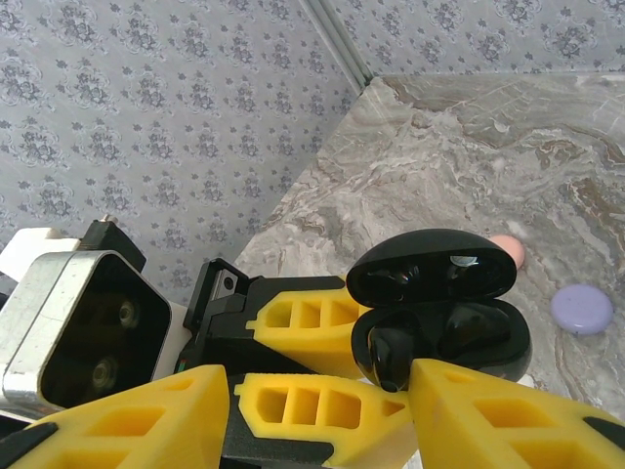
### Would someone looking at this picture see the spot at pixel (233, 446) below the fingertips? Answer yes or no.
Yes

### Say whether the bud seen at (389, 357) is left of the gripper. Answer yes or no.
No

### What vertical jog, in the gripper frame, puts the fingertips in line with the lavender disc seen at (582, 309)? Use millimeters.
Down by 142 mm

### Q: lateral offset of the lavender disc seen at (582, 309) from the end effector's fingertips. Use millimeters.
Right by 252 mm

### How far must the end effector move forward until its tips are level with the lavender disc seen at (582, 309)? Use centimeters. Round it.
About 22 cm

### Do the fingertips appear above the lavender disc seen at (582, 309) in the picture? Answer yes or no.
No

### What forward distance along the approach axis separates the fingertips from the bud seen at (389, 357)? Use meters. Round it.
About 0.01 m

